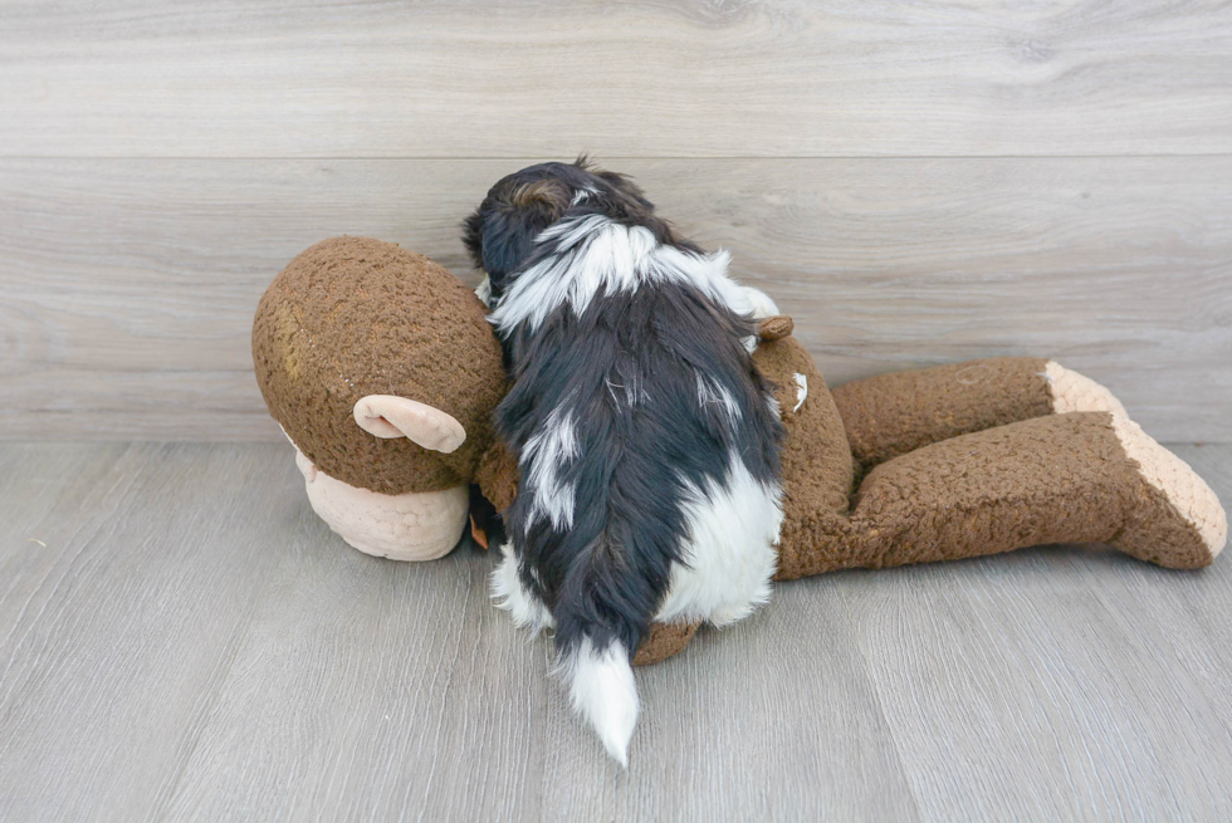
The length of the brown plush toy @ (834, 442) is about 53.0 cm.
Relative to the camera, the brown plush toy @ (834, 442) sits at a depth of 62.2 cm.
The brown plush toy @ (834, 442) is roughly 18.3 cm across.
